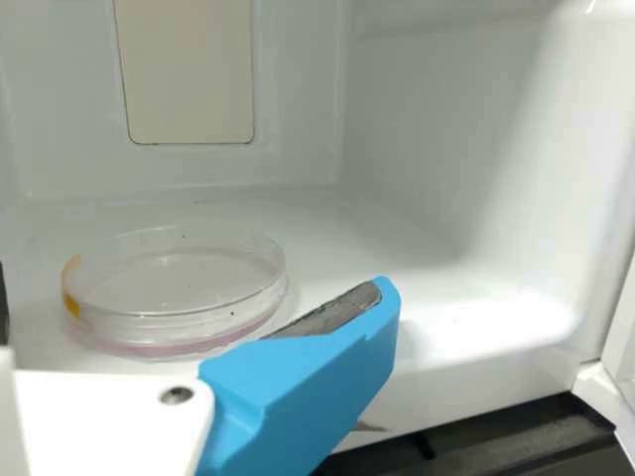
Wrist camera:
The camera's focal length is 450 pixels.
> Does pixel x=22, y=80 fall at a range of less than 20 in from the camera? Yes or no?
yes
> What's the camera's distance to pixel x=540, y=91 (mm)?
about 202 mm
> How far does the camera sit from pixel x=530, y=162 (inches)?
about 8.3 in
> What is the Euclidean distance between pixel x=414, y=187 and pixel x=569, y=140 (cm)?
about 11.8 cm
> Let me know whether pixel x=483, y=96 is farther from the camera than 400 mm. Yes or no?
no
